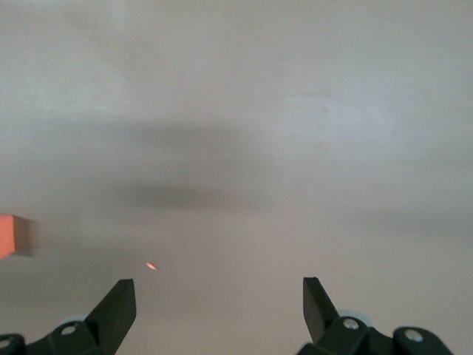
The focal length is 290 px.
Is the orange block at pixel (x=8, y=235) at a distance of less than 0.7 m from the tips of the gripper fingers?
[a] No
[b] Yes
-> [b]
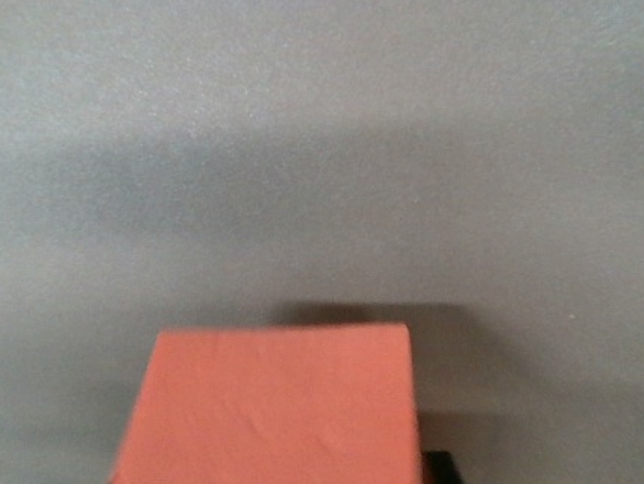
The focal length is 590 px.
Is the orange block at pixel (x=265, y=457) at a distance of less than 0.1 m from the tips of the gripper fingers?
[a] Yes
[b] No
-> [a]
